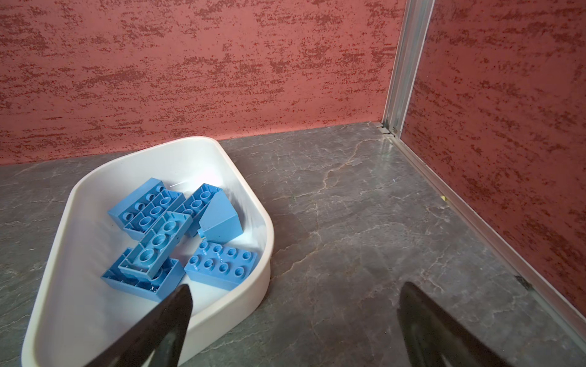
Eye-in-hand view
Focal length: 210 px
Range to pixel (309, 352) (inches)? Roughly is fine. Tell me briefly.
7 in.
Is pixel (487, 47) nearer to the camera than pixel (309, 59), or the other way round? Answer in a sentence.
The nearer one is pixel (487, 47).
Based on this photo, what's the distance between pixel (306, 267) and pixel (309, 59) (inches)? Roughly is fine. Tell me briefly.
14 in or so.
How do pixel (452, 143) and pixel (312, 212) compare, which is closer to the camera? Tell me briefly.
Going with pixel (312, 212).
Please tell me the depth of pixel (531, 152) as seen from the camera. (Unit: inches) Roughly is fine. Answer in a sentence.
That's 10 in.
Please verify whether the lens is less than 10 in from pixel (306, 267).
yes
